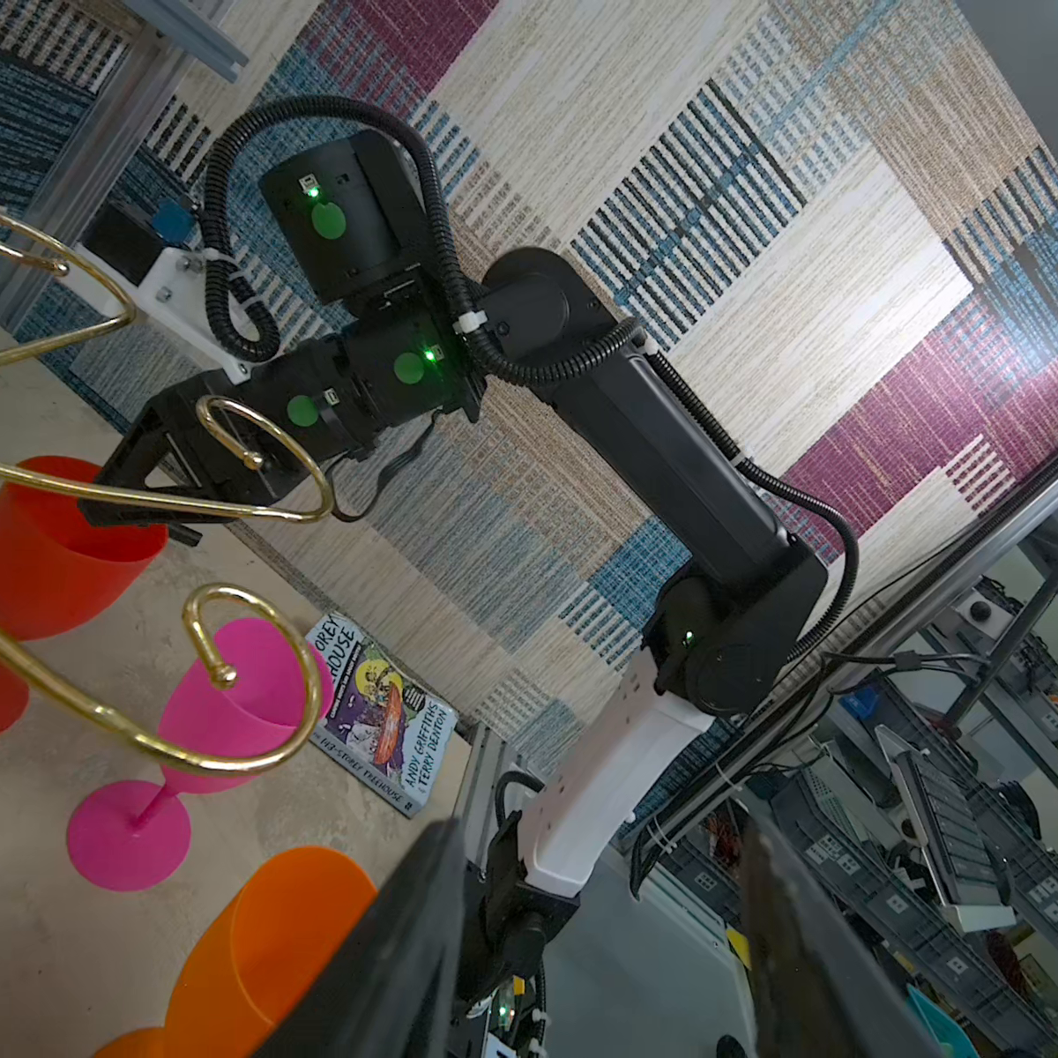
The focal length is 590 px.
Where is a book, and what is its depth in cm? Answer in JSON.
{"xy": [388, 725], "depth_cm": 64.0}
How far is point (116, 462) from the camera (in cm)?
29.9
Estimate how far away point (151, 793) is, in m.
0.440
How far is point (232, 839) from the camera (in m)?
0.463
